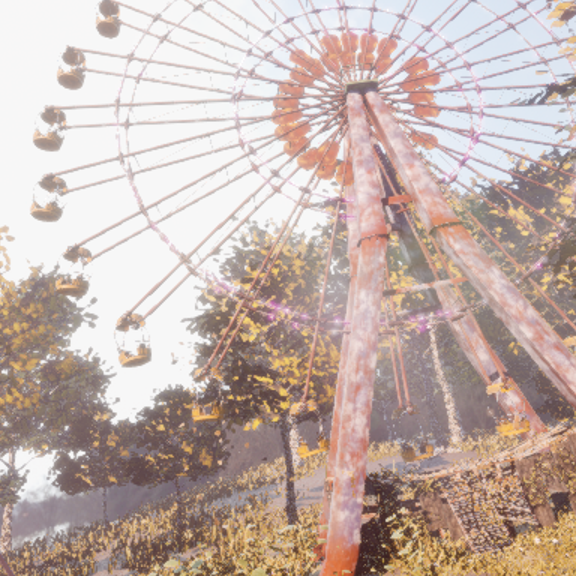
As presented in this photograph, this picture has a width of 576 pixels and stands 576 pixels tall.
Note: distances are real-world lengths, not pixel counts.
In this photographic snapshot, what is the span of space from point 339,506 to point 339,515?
32 centimetres

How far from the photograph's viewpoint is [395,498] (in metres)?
22.9

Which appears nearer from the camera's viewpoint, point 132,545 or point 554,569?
point 554,569

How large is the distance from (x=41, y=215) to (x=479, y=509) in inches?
1145

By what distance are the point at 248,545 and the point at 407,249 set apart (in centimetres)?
2146

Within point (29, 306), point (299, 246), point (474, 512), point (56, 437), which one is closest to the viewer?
point (474, 512)

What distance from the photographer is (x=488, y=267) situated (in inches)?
977

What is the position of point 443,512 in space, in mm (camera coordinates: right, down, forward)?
(7307, 10213, 23029)

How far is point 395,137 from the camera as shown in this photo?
95.3 ft

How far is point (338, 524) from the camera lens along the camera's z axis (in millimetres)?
20611

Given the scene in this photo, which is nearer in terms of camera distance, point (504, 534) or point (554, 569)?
point (554, 569)

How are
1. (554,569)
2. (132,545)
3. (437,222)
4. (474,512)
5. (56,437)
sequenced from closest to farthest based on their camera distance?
(554,569)
(474,512)
(437,222)
(132,545)
(56,437)

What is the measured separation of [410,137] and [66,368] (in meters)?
37.0

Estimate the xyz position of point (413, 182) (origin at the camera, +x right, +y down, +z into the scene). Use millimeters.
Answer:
(7540, -6415, 27605)

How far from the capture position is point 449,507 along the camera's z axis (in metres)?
23.1

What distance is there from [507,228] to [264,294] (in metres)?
27.1

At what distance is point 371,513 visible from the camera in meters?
26.8

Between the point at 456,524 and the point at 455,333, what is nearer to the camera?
the point at 456,524

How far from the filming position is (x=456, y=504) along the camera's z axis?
75.9 ft

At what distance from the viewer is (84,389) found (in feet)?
184

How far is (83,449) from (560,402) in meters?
45.4

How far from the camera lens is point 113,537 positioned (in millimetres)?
45199

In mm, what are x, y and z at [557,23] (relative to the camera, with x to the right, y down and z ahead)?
(11094, -10912, 17946)
